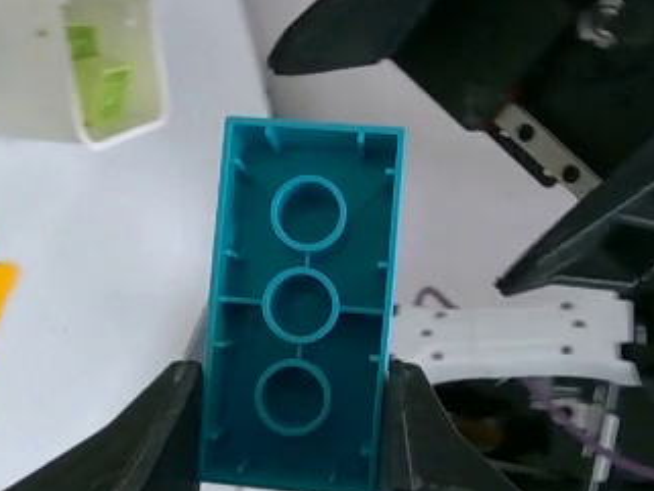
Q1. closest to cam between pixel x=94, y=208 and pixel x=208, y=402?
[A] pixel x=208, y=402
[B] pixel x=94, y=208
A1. [A]

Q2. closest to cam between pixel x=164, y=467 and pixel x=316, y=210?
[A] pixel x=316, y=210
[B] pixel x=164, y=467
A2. [B]

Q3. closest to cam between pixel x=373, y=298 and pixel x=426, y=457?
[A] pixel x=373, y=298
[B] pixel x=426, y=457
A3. [B]

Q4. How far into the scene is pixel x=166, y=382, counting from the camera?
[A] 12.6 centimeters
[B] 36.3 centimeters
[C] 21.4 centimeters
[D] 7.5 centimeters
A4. [A]

